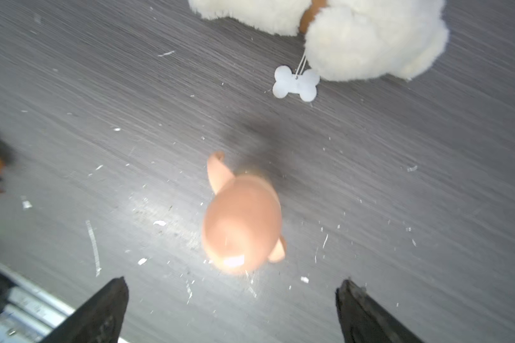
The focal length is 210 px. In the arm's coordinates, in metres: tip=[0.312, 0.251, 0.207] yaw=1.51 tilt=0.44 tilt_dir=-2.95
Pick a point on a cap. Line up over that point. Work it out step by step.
Cap: at (241, 226)
Spot straight below the gripper: (247, 248)
Gap right in the picture ≈ -0.004 m
Gap up in the picture ≈ 0.012 m
Picture right, in the arm's axes = (cos(yaw), sin(yaw)) = (cos(1.51), sin(1.51)) = (0.061, 0.998)
Picture up, in the arm's axes = (-sin(yaw), cos(yaw)) = (-0.998, 0.061)
Move = gap right × picture right + gap up × picture up = -0.004 × (0.061, 0.998) + 0.012 × (-0.998, 0.061) = (-0.012, -0.003) m
New position = tip + move = (0.312, 0.251) + (-0.012, -0.003) = (0.300, 0.248) m
Distance to move = √((-0.012)² + (-0.003)²) = 0.012 m
Lined up to begin with (within 0.02 m)? 0.012 < 0.02, so yes
